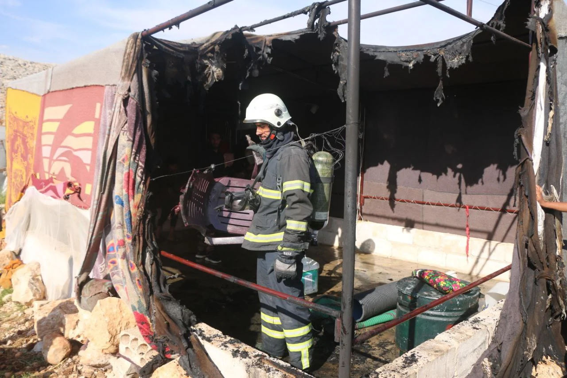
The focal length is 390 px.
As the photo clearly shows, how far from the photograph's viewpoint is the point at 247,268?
634 cm

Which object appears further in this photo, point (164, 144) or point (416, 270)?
point (164, 144)

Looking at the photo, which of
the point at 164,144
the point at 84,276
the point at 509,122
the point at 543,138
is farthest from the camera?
the point at 164,144

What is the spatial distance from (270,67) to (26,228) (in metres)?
4.62

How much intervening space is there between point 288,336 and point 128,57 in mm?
2896

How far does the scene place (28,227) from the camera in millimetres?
6078

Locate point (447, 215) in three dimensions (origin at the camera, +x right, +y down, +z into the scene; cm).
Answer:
(298, 48, 708)

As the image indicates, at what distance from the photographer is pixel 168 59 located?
437cm

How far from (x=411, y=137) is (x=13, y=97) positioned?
7150 mm

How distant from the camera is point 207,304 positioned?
4.96 meters

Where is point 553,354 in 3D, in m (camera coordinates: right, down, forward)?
(2.38, 1.46, 3.44)

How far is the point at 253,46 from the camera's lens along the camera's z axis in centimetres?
466

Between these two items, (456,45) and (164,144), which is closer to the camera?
(456,45)

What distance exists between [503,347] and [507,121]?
438 cm

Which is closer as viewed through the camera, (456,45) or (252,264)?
(456,45)

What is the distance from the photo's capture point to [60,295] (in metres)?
4.93

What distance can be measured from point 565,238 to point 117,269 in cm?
451

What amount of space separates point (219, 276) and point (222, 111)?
238 inches

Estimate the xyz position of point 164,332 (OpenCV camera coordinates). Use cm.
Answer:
(-101, 122, 333)

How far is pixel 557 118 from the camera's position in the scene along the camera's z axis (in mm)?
3549

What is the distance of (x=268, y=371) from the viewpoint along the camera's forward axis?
8.48ft

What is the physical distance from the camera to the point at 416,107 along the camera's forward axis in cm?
729

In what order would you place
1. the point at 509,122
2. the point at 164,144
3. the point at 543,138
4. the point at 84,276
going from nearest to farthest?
the point at 543,138, the point at 84,276, the point at 509,122, the point at 164,144
